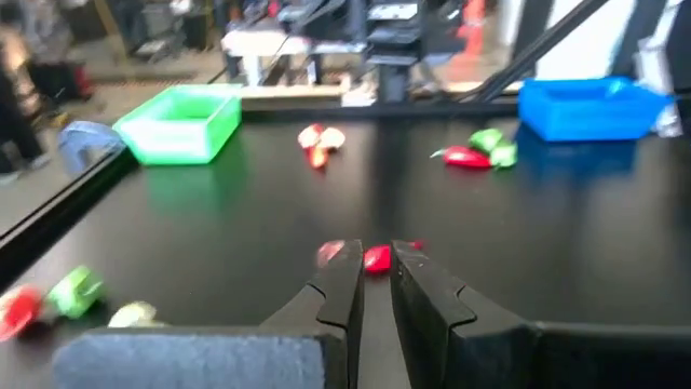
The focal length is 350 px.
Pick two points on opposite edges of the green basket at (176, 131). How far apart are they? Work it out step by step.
Physical size ≈ 16.4 cm
Opposite edges: (113, 126), (239, 123)
Size in pixels = √((239 - 113)² + (126 - 123)²) = 126 px
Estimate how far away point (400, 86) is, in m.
0.554
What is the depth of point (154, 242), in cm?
31.0
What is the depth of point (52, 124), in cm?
298.1
